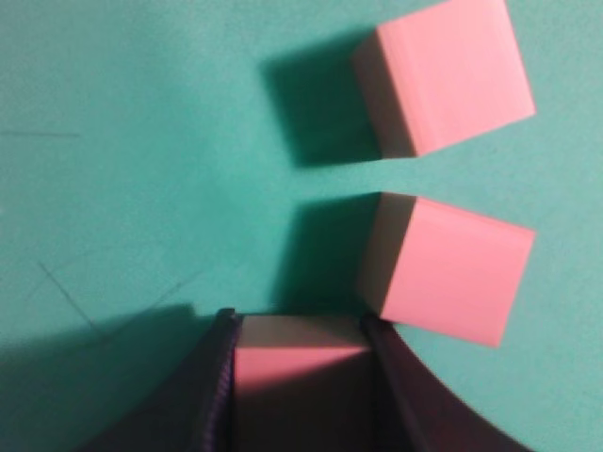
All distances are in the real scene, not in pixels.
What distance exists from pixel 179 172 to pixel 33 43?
5.0cm

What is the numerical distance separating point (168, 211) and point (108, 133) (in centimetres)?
2.6

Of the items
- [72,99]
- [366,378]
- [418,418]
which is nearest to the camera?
[418,418]

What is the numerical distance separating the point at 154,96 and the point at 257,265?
0.055 metres

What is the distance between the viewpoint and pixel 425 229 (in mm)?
107

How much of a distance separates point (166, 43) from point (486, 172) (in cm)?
9.9

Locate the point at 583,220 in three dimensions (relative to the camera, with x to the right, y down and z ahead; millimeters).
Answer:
(86, 4, 143)

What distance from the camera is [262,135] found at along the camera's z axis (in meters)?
0.131

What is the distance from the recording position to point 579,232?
0.143 metres

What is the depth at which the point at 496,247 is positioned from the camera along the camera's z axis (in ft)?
0.356

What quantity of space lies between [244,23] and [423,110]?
5.7 cm

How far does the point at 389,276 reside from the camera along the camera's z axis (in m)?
0.110

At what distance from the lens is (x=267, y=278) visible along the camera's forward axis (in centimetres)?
13.4

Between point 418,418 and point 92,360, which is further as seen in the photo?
point 92,360

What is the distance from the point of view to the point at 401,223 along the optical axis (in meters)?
0.112

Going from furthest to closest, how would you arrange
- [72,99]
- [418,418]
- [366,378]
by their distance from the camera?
[72,99] → [366,378] → [418,418]

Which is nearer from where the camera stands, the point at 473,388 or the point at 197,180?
the point at 473,388

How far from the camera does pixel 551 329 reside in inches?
5.71

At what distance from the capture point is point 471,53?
4.14 inches

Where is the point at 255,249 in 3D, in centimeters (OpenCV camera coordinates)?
(-1.4, 1.2, 13.4)

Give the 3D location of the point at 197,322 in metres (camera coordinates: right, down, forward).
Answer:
(-0.031, 0.033, 0.134)
